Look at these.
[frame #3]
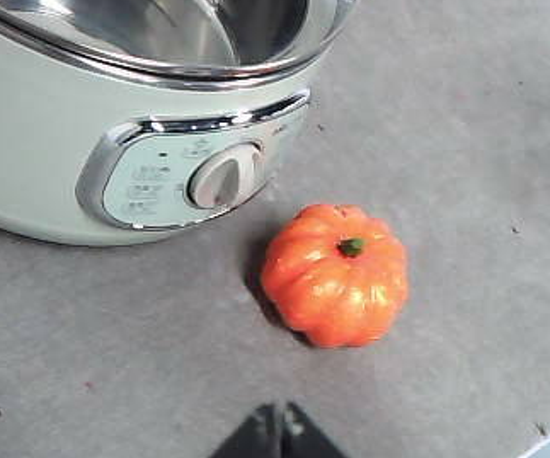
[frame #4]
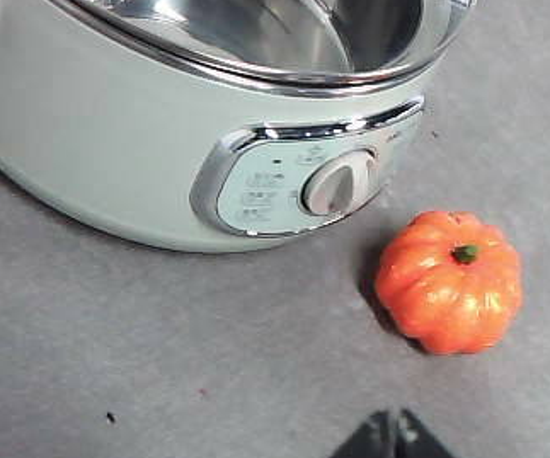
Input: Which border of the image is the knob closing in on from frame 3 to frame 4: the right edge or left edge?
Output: right edge
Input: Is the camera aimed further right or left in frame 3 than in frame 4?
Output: right
